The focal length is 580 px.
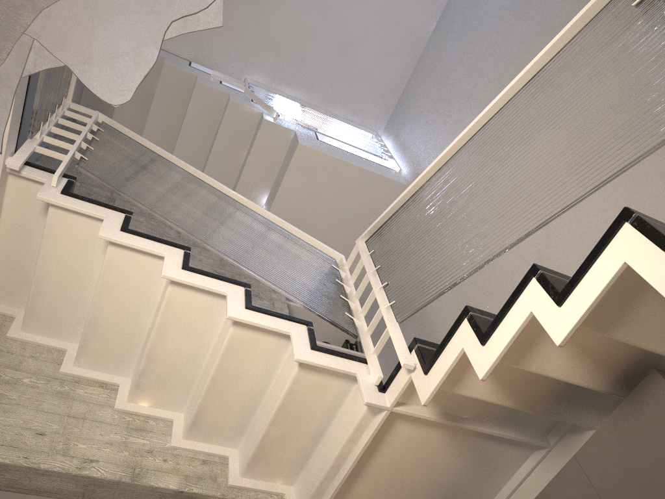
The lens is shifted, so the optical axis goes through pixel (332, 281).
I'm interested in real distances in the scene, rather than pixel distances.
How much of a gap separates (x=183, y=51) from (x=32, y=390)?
3.65 metres

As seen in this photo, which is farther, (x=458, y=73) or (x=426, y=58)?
(x=426, y=58)

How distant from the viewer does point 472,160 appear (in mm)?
2220

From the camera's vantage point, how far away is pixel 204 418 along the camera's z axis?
2.79m

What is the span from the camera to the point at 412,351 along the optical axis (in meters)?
2.33

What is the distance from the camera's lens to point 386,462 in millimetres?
2640

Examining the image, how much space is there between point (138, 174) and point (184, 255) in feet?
2.21

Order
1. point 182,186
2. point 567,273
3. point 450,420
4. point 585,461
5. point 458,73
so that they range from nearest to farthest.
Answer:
1. point 585,461
2. point 450,420
3. point 567,273
4. point 182,186
5. point 458,73

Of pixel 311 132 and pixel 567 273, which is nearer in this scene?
pixel 567 273

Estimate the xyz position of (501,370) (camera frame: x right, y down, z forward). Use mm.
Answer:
(643, 340, 2185)

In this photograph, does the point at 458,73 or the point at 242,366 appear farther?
the point at 458,73

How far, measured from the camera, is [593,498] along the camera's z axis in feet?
6.53

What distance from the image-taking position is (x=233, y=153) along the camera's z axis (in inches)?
201

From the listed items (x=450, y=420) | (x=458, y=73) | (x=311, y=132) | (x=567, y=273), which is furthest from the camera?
(x=311, y=132)

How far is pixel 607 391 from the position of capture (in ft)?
6.82

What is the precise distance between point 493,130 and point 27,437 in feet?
7.65

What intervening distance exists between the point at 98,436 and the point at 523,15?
3807mm

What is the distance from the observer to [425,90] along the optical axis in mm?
5237

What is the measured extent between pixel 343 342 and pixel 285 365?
7.92ft

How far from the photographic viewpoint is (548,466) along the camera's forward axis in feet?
8.81

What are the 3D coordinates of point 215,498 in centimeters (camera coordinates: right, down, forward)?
(-55, 102, 269)

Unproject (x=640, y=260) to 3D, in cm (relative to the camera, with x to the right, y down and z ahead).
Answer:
(77, -5, 143)

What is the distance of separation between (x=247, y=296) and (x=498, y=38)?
9.85ft
